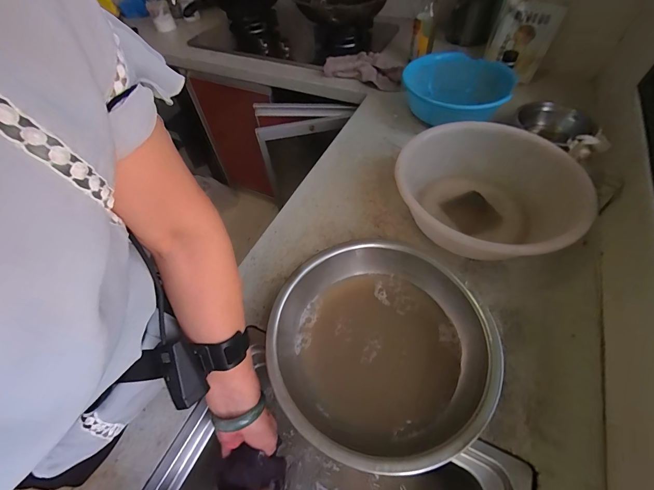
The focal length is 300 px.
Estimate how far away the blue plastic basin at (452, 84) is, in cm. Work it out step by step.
Edges: (405, 92), (517, 81)
Actual size: about 29.3 cm
Apparent size = sqrt((517 - 405)^2 + (92 - 81)^2) = 113 px
Depth = focal length * actual size / apparent size = 300 * 29.3 / 113 = 77.8 cm
